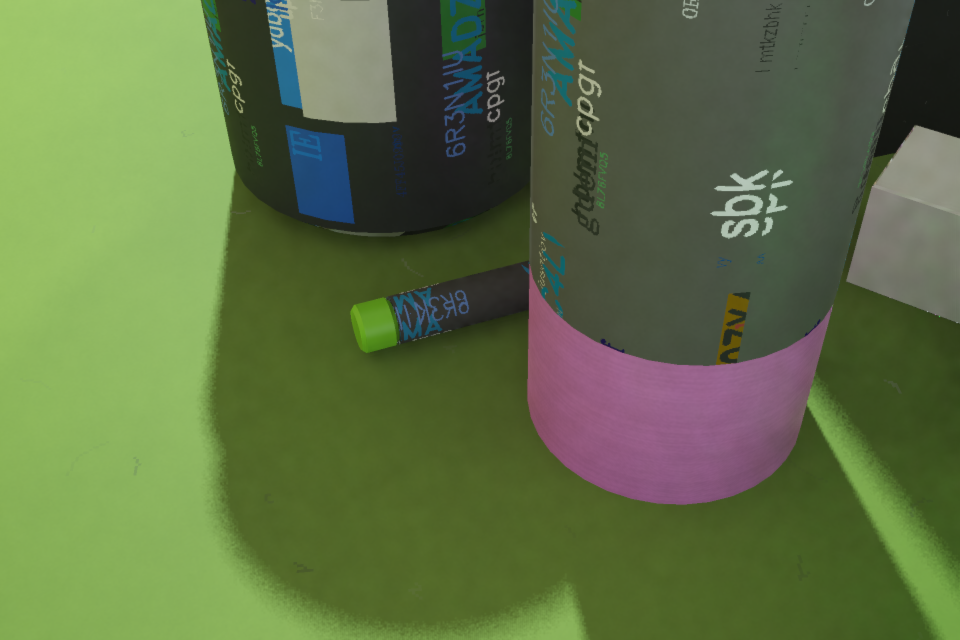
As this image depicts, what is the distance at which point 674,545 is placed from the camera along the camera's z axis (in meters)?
0.220

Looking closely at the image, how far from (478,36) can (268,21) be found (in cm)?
4.7

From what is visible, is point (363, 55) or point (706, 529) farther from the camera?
point (363, 55)

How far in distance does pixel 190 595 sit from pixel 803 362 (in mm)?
124

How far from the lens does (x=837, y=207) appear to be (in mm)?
185

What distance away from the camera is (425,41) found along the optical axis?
0.817 ft

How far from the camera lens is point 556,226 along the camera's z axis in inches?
7.78

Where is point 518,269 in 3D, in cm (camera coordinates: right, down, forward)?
(0.9, -1.2, 26.4)

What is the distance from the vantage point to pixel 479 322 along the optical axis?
0.264 meters

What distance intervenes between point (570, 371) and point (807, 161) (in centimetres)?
6.4

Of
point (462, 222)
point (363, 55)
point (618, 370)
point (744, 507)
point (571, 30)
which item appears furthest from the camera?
point (462, 222)

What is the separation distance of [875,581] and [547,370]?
0.243 ft

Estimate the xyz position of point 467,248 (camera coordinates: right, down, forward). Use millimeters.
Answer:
(-3, -18, 288)

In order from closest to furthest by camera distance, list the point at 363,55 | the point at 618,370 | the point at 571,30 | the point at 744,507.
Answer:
1. the point at 571,30
2. the point at 618,370
3. the point at 744,507
4. the point at 363,55

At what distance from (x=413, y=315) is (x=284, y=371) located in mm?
32

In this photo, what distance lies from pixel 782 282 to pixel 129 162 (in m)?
0.201

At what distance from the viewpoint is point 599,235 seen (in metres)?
0.189

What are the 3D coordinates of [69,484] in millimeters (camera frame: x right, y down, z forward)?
(-85, 34, 234)

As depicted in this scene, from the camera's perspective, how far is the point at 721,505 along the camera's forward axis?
0.745 ft

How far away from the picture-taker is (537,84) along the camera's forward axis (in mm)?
188

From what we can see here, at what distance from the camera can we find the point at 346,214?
280 mm

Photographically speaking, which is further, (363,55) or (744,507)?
(363,55)
